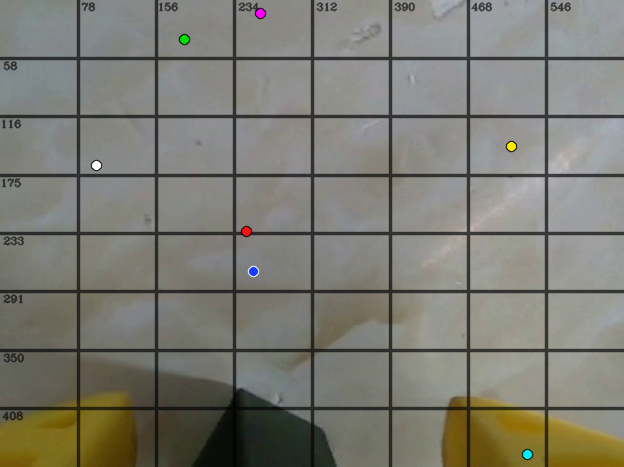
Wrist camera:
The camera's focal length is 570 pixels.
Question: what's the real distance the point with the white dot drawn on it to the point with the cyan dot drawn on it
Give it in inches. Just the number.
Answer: 3.1

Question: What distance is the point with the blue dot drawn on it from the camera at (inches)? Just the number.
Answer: 4.1

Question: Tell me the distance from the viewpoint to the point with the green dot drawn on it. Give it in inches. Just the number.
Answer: 3.8

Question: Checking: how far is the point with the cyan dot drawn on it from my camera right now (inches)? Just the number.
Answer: 2.8

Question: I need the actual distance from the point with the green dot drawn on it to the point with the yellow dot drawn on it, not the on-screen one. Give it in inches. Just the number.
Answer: 2.5

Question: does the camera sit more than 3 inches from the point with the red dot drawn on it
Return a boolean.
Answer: True

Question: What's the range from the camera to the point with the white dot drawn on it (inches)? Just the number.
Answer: 3.8

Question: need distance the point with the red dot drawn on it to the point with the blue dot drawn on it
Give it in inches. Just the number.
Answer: 0.3

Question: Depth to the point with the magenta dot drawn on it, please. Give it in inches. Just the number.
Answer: 3.8

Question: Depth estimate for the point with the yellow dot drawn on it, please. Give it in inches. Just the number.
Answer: 4.2

